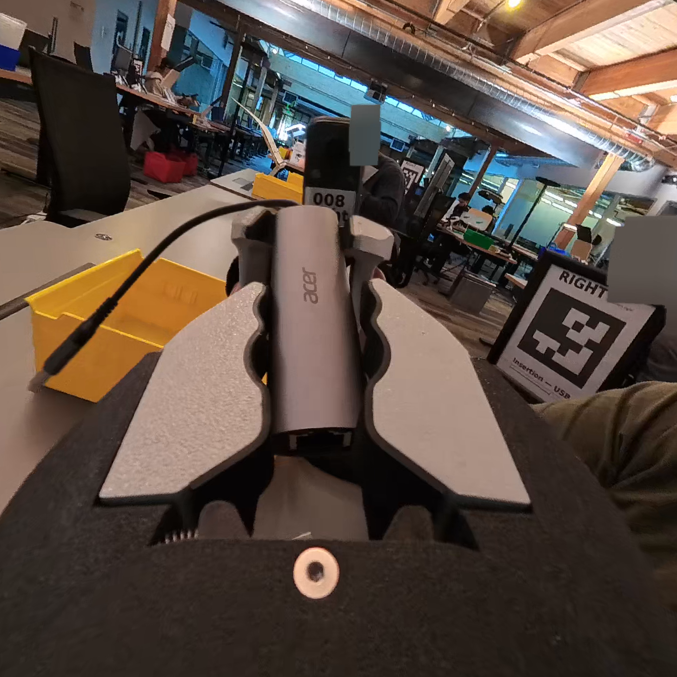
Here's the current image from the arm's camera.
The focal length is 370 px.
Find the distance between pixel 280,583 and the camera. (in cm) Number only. 5.1
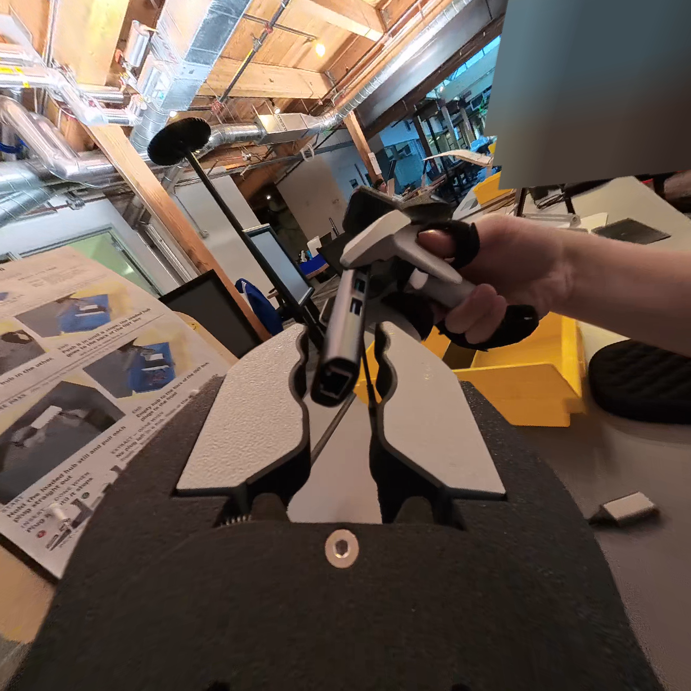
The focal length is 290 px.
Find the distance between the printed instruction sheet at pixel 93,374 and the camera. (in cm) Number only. 36.6
